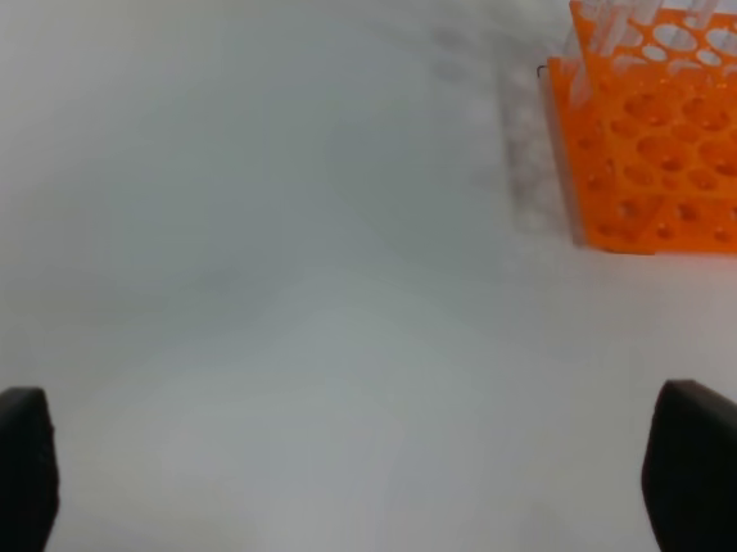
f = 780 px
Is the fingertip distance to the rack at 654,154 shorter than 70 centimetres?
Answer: Yes.
